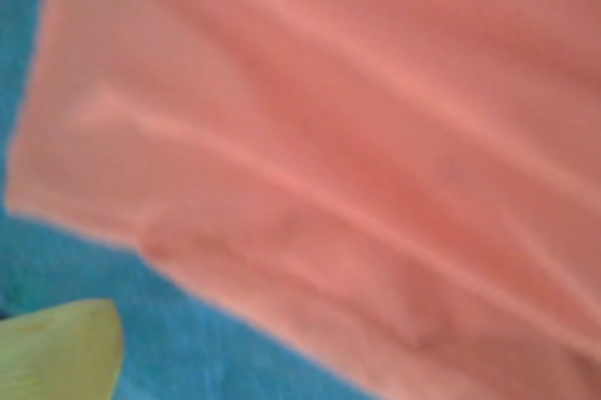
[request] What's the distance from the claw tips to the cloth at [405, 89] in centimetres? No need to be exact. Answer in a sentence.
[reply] The fingertips are 16 cm from the cloth at [405, 89].
